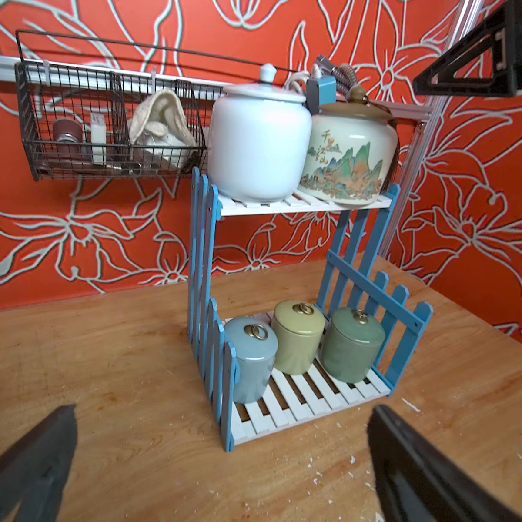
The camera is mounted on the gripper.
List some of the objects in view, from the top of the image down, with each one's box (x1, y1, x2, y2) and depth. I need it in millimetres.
1. black wire basket: [15, 31, 222, 181], 411 mm
2. white ceramic jar: [208, 64, 311, 203], 314 mm
3. beige cloth: [128, 89, 197, 147], 434 mm
4. painted ceramic jar: [299, 101, 398, 205], 356 mm
5. blue wooden shelf rack: [187, 169, 433, 452], 435 mm
6. green canister: [272, 300, 325, 375], 441 mm
7. green canister: [320, 308, 385, 384], 437 mm
8. painted ceramic jar: [224, 317, 278, 404], 393 mm

